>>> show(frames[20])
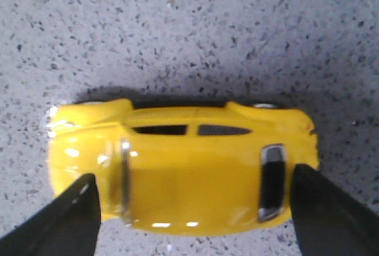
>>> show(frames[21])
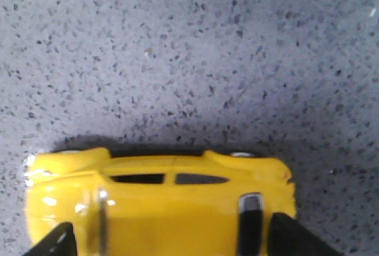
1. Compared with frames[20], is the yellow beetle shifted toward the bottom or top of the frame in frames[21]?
bottom
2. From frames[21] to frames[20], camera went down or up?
down
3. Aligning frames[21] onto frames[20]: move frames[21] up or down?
up
